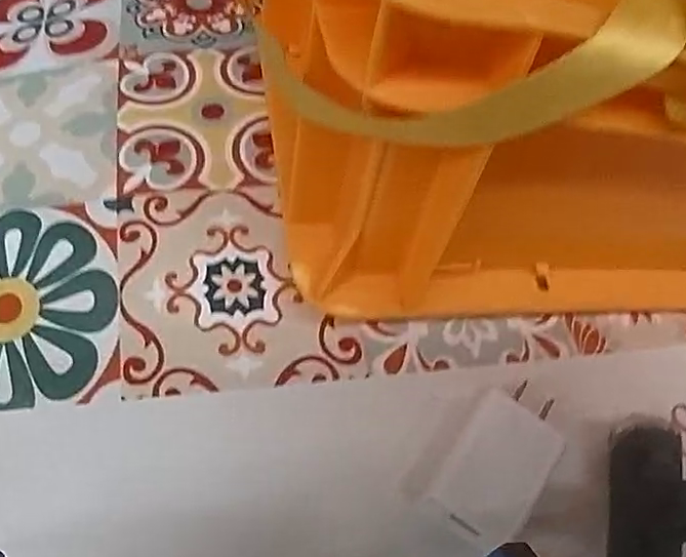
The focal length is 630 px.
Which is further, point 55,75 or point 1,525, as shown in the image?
point 55,75

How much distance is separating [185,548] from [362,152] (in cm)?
14.2

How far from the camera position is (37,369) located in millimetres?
216

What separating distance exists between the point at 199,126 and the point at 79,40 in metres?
0.105

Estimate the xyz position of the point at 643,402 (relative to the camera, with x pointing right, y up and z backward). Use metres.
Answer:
(0.134, -0.049, -0.252)

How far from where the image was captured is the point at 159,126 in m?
0.287

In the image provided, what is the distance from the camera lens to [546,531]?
21.5cm

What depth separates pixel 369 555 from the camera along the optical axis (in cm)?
20.1

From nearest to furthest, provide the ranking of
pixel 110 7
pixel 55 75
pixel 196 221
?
pixel 196 221
pixel 55 75
pixel 110 7

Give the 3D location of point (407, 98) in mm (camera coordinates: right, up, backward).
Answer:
(16, 43, -145)

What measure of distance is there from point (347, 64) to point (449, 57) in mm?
25

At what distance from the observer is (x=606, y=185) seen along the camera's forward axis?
20.8cm

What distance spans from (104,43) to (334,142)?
192 mm

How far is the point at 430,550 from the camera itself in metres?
0.205

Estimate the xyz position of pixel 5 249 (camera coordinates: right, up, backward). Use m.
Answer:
(-0.142, 0.016, -0.241)

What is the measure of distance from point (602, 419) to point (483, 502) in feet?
0.263

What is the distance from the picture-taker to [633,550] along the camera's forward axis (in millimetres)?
198

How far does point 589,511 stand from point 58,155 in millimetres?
277

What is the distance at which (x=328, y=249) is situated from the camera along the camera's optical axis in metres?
0.235

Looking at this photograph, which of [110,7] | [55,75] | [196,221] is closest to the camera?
[196,221]

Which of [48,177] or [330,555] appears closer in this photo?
[330,555]

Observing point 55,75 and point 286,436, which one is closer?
point 286,436

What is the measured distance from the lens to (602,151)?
0.622 feet
